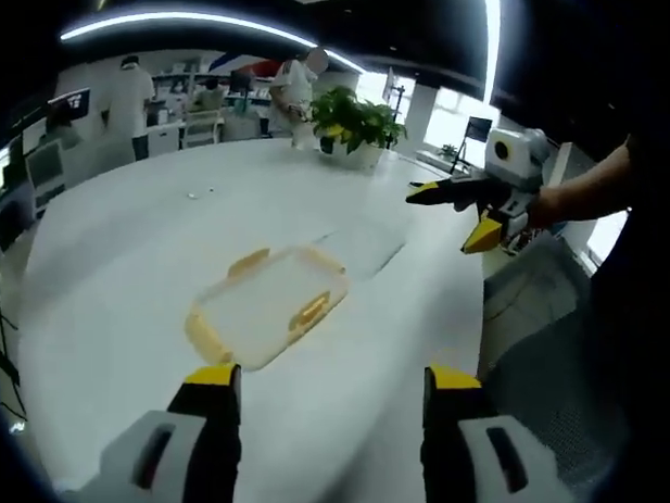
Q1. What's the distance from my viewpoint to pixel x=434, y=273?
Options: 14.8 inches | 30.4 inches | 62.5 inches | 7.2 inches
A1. 14.8 inches

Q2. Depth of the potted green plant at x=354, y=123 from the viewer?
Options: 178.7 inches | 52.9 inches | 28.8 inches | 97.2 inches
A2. 28.8 inches

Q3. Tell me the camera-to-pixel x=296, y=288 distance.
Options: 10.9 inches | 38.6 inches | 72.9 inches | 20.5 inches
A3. 10.9 inches

